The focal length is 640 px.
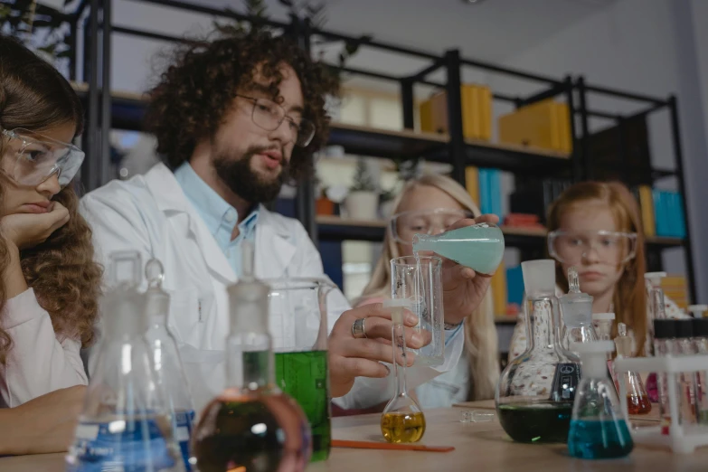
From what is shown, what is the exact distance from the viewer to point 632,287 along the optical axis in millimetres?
2156

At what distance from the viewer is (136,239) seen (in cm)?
175

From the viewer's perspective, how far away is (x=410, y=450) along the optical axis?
28.7 inches

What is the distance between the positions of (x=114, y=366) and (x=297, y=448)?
0.16m

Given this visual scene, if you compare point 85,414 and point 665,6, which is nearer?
point 85,414

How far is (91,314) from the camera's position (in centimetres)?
131

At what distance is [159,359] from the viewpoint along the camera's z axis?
1.82 ft

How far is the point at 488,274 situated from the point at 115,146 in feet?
12.7

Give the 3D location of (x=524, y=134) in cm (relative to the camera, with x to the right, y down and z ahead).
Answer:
(106, -63, 398)

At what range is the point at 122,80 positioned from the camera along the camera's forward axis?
504 cm

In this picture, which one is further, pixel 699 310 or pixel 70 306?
pixel 70 306

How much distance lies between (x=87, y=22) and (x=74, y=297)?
177 cm

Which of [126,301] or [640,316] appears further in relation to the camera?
[640,316]

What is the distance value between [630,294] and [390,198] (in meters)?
1.51

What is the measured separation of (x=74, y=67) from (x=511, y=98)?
2617mm

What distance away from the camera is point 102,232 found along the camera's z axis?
174cm

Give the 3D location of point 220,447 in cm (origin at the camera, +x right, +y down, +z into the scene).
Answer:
(-10, 16, 50)

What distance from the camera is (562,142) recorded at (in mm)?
3869

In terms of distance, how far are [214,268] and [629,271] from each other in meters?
1.38

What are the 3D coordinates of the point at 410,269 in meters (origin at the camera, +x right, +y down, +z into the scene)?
(0.07, 0.04, 0.84)

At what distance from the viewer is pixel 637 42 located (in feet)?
16.2

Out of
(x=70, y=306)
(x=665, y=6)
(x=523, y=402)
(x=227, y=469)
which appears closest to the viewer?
(x=227, y=469)

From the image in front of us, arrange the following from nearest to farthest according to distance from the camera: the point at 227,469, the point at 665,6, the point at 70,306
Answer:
the point at 227,469, the point at 70,306, the point at 665,6
